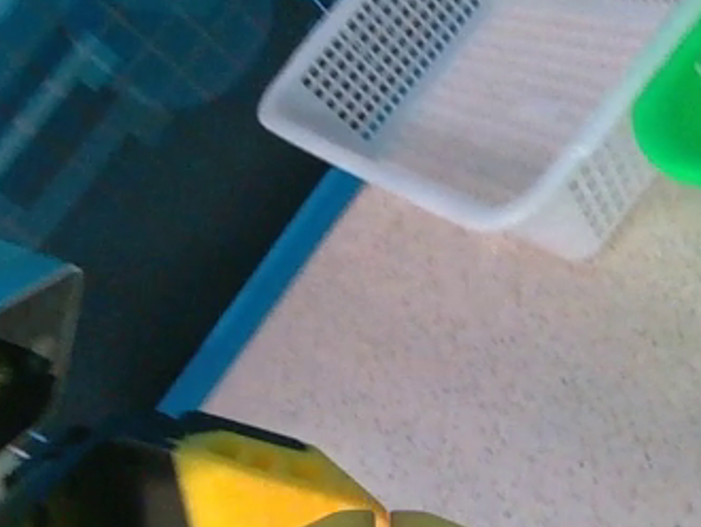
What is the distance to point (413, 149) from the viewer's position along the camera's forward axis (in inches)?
27.28

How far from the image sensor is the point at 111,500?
230mm

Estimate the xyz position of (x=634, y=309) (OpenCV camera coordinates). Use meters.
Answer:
(0.163, 0.026, 0.474)

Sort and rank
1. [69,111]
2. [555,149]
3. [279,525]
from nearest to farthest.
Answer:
[279,525] → [555,149] → [69,111]

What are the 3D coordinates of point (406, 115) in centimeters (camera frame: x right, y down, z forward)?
(4.9, -12.8, 72.0)

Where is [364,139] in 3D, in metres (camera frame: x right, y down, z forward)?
(0.012, -0.108, 0.720)

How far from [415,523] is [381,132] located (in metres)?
0.650

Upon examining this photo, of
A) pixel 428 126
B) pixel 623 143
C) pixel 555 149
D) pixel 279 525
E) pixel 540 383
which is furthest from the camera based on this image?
pixel 428 126

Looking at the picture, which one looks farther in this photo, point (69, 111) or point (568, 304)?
point (69, 111)

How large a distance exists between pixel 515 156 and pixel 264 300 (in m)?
0.262

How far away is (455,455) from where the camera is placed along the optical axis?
1.642ft

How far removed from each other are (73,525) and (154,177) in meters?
0.520

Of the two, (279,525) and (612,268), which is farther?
(612,268)

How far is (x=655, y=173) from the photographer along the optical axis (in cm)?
51.5

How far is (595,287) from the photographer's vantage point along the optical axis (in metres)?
0.500

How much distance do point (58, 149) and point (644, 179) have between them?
1.441 ft

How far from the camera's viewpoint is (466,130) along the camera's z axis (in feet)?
2.158

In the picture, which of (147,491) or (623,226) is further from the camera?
(623,226)

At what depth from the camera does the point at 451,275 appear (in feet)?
1.931

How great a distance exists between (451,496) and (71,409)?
37.8 centimetres

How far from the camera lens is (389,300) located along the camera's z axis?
2.025 ft

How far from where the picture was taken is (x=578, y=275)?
0.514 metres

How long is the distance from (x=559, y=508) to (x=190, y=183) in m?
0.428
